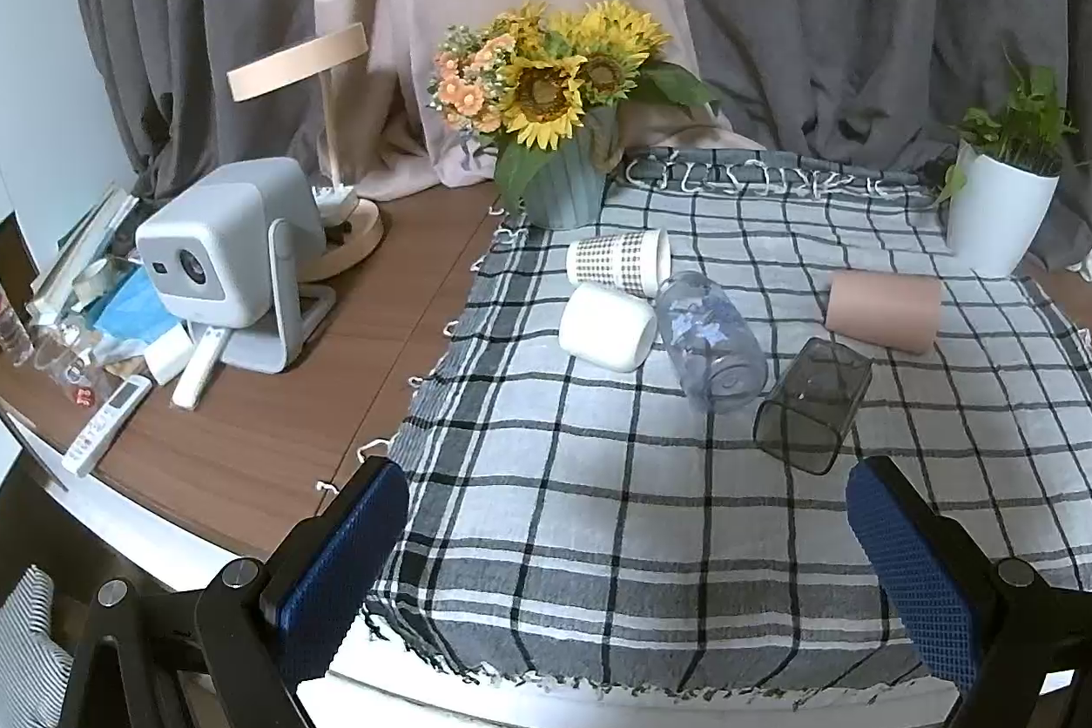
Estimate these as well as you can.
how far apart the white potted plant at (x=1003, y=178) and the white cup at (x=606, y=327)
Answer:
48.2 cm
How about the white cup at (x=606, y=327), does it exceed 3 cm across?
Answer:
Yes
